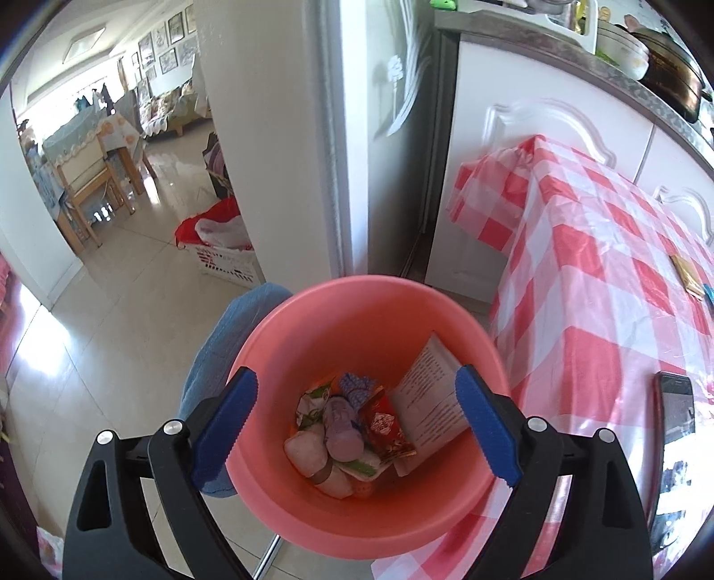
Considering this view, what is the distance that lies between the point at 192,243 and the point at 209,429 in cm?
96.8

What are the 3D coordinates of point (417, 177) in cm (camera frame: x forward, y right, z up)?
(69.8, 16.2, 32.5)

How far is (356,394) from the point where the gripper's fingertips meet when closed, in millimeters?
223

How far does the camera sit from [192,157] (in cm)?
192.3

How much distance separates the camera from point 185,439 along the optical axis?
0.062m

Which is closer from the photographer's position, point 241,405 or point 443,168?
point 241,405

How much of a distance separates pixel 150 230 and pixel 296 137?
5.150 ft

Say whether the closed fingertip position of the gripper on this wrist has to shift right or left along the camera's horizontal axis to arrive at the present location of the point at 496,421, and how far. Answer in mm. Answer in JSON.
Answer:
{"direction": "right", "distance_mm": 45}

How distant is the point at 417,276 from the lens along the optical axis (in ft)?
2.876

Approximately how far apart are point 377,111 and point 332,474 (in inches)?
18.68

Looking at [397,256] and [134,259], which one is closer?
[397,256]

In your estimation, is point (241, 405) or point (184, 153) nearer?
point (241, 405)

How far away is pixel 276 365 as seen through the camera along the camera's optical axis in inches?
9.43

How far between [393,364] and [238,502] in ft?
2.052

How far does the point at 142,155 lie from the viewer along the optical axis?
157.5 centimetres

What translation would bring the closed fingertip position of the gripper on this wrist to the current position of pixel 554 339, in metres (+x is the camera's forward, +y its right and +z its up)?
(0.017, 0.130, 0.005)

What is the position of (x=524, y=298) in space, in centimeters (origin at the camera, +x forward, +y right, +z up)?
(25.1, 17.3, -0.4)

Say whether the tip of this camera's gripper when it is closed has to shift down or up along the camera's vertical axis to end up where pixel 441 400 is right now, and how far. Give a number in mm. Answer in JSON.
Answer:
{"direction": "down", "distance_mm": 62}

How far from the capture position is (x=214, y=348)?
0.735 ft

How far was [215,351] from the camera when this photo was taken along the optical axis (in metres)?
0.224

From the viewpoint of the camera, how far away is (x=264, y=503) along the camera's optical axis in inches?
4.85

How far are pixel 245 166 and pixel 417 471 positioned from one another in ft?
1.484

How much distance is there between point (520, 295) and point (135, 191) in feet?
8.577

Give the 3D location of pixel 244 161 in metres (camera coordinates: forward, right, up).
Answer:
(0.330, -0.161, 0.188)

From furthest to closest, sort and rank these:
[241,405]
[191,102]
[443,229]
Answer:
[191,102] > [443,229] > [241,405]

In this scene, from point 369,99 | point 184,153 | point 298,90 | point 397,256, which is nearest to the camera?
point 298,90

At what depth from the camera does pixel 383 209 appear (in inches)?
20.45
